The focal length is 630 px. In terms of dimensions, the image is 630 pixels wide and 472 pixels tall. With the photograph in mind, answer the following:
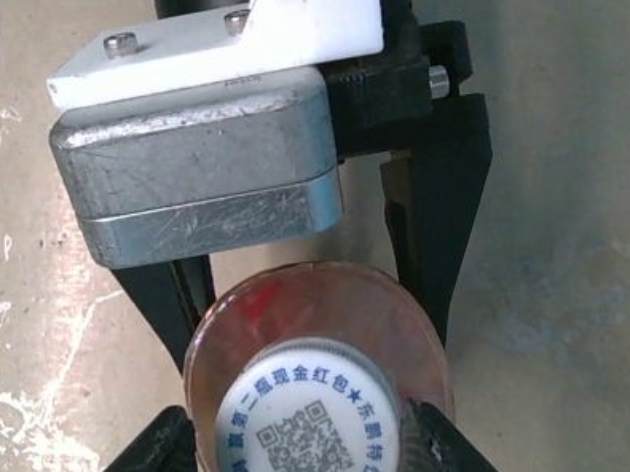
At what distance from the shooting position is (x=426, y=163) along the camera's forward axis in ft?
0.512

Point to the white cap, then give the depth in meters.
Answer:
[302,445], 0.097 meters

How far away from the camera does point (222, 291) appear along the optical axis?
0.287m

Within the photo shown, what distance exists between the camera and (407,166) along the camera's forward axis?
0.524 feet

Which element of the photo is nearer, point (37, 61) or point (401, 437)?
point (401, 437)

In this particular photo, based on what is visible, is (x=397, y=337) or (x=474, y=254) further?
(x=474, y=254)

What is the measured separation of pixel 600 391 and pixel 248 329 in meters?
0.206

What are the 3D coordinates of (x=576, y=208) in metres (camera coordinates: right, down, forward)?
(0.120, -0.013, 0.291)

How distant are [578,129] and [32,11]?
0.271 metres

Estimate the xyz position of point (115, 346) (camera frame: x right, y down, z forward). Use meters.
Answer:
(-0.091, 0.051, 0.283)

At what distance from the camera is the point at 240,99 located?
10.3 centimetres

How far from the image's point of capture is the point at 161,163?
0.344ft

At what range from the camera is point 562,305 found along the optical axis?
286mm

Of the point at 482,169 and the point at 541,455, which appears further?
the point at 541,455

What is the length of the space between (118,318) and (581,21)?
26.0cm

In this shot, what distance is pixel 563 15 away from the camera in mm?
302

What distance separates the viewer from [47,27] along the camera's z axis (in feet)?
0.991
